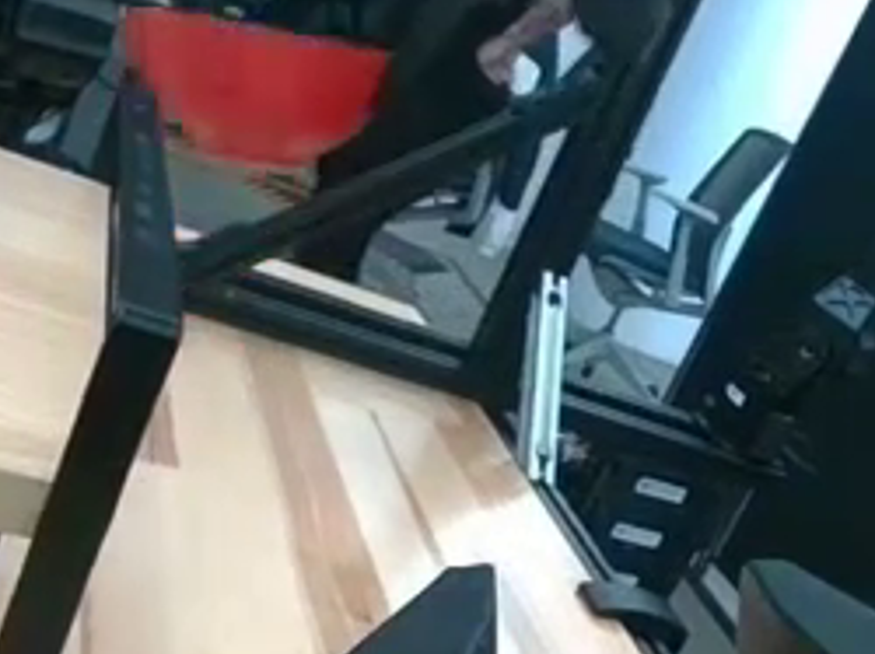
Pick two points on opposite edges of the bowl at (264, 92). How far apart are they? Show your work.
Physical span: about 5.5 cm
Edges: (232, 157), (258, 27)
Span in the image = sqrt((258 - 232)^2 + (157 - 27)^2) = 133 px
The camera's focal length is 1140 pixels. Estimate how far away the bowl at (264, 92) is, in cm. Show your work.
Depth = focal length * physical span / span in the image = 1140 * 5.5 / 133 = 47.1 cm
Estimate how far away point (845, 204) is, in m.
2.750
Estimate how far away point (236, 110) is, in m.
0.469
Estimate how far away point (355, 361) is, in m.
0.775
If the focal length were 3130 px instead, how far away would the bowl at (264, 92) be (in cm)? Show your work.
Depth = focal length * physical span / span in the image = 3130 * 5.5 / 133 = 129.4 cm
